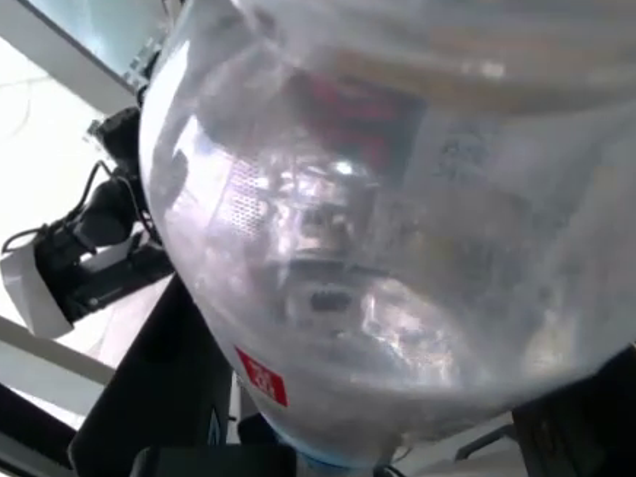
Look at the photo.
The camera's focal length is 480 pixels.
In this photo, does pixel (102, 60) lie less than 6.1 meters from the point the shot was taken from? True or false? true
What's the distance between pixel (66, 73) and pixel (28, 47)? roughly 0.24 meters
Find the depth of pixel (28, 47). roughly 2.90 meters
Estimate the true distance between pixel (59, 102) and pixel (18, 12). roughly 0.56 meters
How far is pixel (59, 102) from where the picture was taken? roughly 2.95 meters
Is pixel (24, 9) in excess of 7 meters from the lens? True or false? false
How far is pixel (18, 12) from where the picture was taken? roughly 2.83 meters
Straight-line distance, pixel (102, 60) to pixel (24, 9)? roughly 0.49 meters
